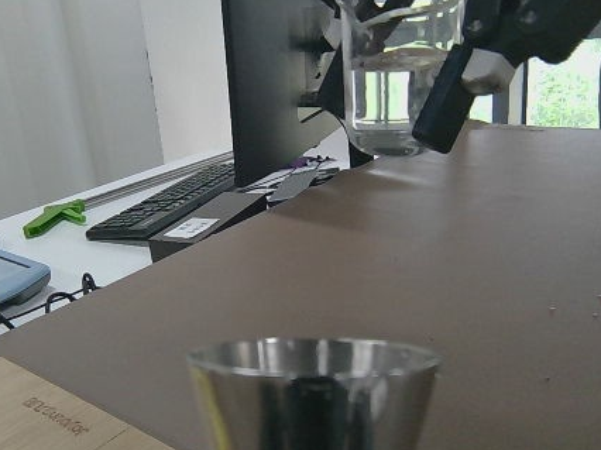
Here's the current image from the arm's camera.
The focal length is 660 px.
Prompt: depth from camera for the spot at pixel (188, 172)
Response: 1557 millimeters.

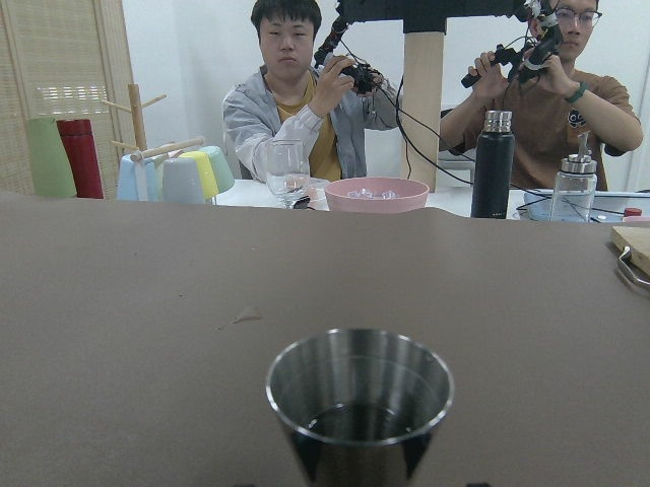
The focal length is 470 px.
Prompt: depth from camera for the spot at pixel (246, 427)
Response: 272 millimeters.

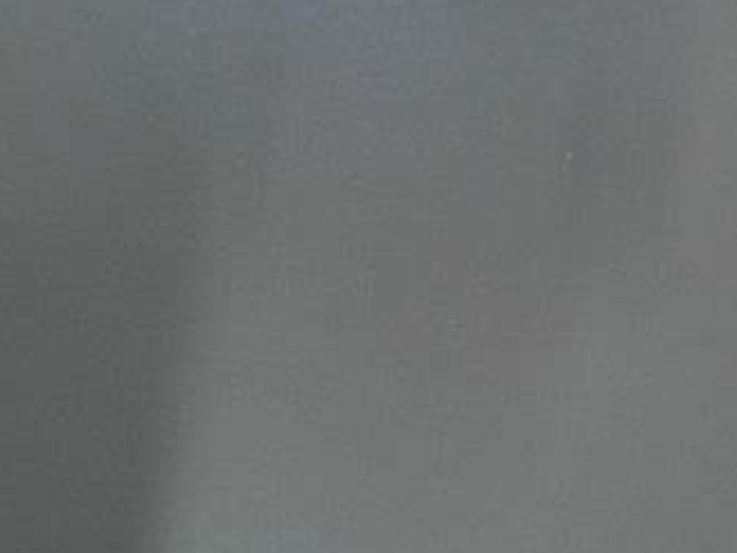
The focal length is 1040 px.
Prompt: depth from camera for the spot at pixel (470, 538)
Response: 329 millimeters.

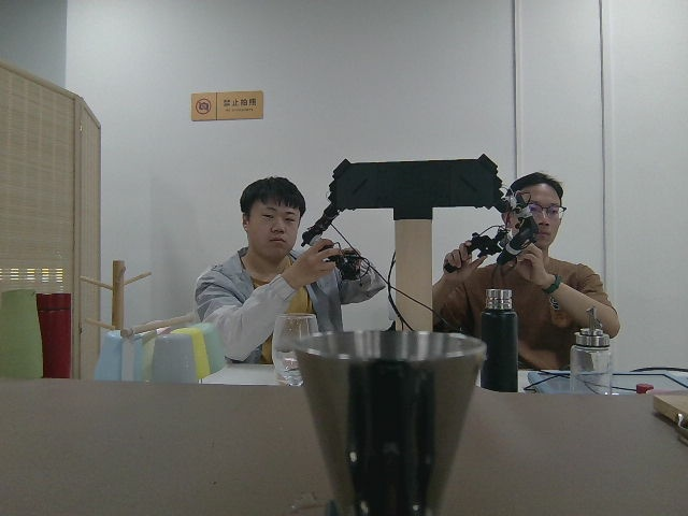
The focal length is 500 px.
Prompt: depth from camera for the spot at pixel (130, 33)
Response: 2747 millimeters.

